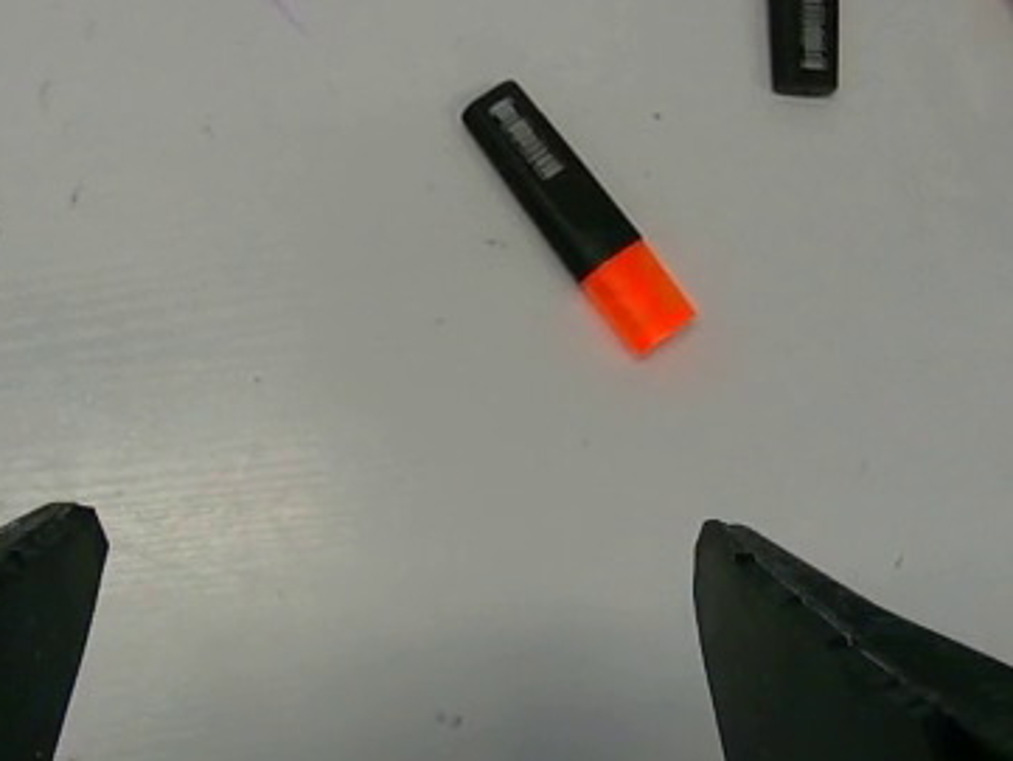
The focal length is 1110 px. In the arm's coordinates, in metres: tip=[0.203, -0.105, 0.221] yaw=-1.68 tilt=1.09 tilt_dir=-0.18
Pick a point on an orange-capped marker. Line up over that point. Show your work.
Orange-capped marker: at (624, 279)
Going straight down, the gripper lands at: (331, 594)
Gap right in the image ≈ 0.094 m
Gap up in the image ≈ 0.104 m
Image right, in the arm's axes = (cos(yaw), sin(yaw)) = (cos(-1.68), sin(-1.68)) = (-0.109, -0.994)
Image up, in the arm's axes = (-sin(yaw), cos(yaw)) = (0.994, -0.109)
Move = gap right · image right + gap up · image up = 0.094 · (-0.109, -0.994) + 0.104 · (0.994, -0.109) = (0.093, -0.105) m
Target = tip + move = (0.203, -0.105) + (0.093, -0.105) = (0.296, -0.210) m
Distance to move = √(0.093² + (-0.105)²) = 0.140 m
Lined up already (within 0.02 m)? 0.140 ≥ 0.02, so no
